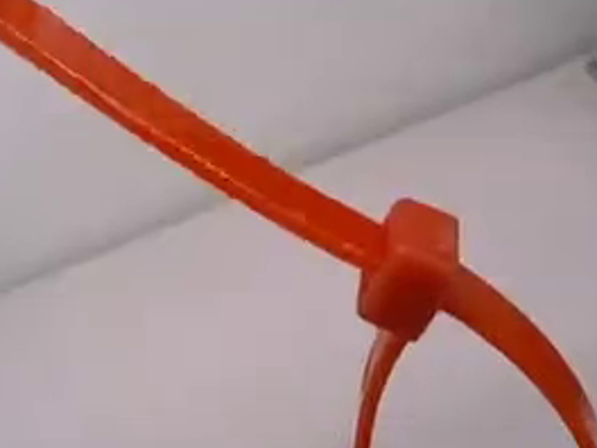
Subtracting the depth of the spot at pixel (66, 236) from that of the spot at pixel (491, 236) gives -27.6 cm.
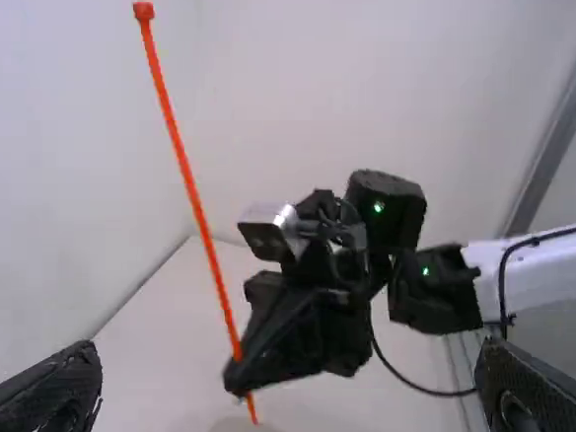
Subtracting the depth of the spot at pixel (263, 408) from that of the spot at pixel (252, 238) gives -33.2 cm.
